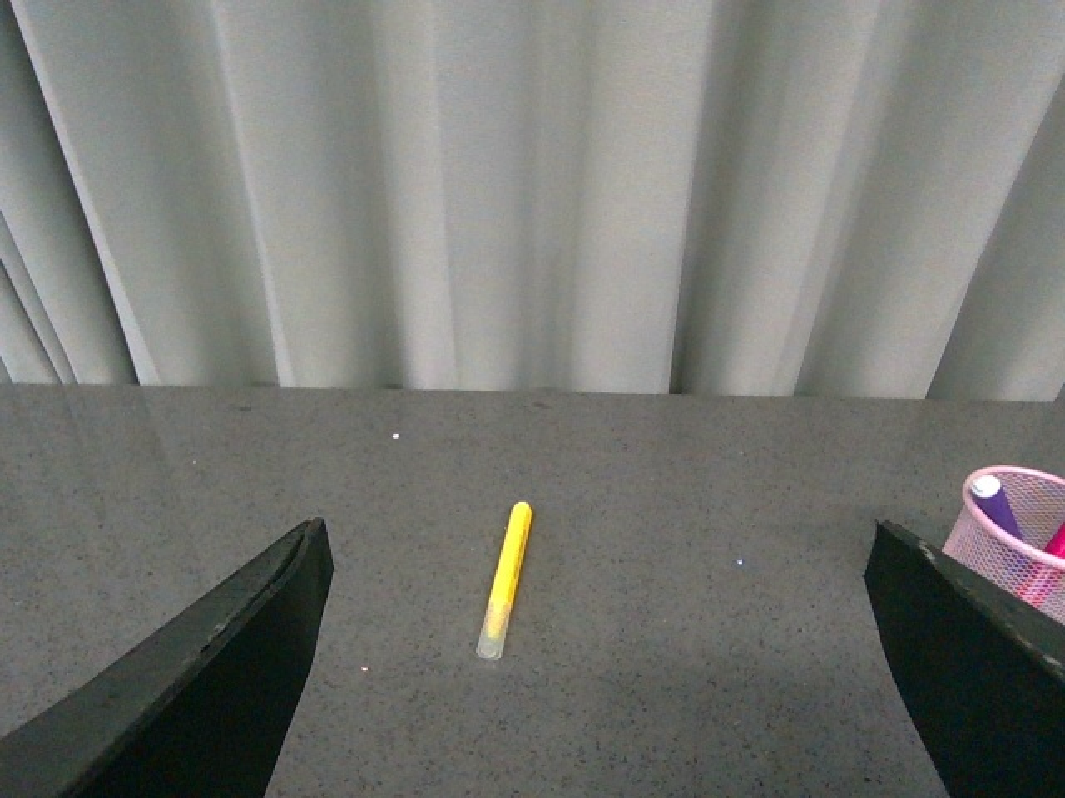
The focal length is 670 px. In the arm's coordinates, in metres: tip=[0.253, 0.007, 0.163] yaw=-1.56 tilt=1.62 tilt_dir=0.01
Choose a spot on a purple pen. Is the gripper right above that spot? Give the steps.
Purple pen: at (989, 494)
Where the gripper would land: below the image
Offset right in the image ≈ 0.278 m
Offset up in the image ≈ 0.252 m
Image right, in the arm's axes = (cos(yaw), sin(yaw)) = (cos(-1.56), sin(-1.56)) = (0.011, -1.000)
Image up, in the arm's axes = (-sin(yaw), cos(yaw)) = (1.000, 0.011)
Move = offset right × image right + offset up × image up = 0.278 × (0.011, -1.000) + 0.252 × (1.000, 0.011) = (0.255, -0.275) m
New position = tip + move = (0.253, 0.007) + (0.255, -0.275) = (0.508, -0.268) m
Length of the move = √(0.255² + (-0.275)²) = 0.375 m
Lined up (within 0.02 m)? 0.375 ≥ 0.02, so no
